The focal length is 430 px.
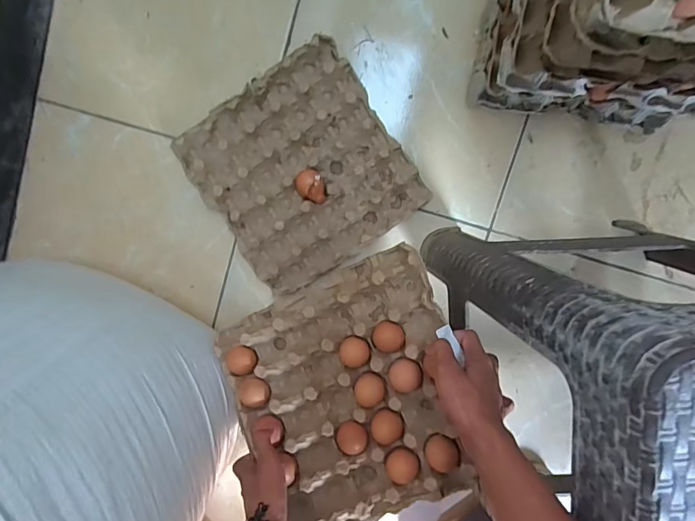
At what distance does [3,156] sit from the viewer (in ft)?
2.152

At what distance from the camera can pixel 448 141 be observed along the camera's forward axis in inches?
27.96

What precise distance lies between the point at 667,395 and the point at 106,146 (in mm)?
779

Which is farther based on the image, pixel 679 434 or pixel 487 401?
pixel 487 401

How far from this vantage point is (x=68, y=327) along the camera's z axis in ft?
1.467

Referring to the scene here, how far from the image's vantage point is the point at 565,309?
1.200ft

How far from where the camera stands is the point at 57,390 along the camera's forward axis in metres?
0.386

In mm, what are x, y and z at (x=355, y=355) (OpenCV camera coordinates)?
(10, 121, 546)

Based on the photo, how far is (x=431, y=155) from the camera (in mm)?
714

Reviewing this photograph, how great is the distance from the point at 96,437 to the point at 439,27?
2.358 feet

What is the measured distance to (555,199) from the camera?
0.727 m

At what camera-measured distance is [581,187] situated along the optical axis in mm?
721

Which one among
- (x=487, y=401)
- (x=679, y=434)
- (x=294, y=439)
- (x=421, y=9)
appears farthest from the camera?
(x=421, y=9)

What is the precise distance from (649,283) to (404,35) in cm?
57.7

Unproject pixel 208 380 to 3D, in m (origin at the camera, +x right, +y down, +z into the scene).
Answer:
(-0.184, 0.158, 0.556)

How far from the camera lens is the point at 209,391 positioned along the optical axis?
1.800 ft

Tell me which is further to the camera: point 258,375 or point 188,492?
point 258,375

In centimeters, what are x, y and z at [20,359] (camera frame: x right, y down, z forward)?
(-30.6, 9.3, 38.6)

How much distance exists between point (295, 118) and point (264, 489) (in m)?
0.524

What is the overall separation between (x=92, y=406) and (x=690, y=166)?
909 millimetres

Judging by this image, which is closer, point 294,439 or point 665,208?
point 294,439

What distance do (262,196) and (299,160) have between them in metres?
0.089

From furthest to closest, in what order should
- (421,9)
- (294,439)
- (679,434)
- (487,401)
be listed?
(421,9), (294,439), (487,401), (679,434)
